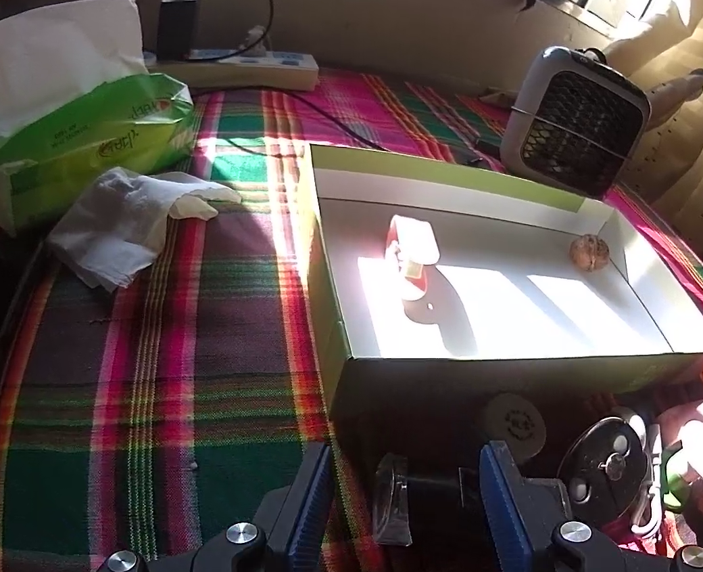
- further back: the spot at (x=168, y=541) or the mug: mug not found
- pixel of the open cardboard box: (x=515, y=369)
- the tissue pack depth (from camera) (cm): 18.9
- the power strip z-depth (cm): 37.0
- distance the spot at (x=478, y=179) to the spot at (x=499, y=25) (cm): 46.8
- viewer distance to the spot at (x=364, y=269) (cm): 20.4
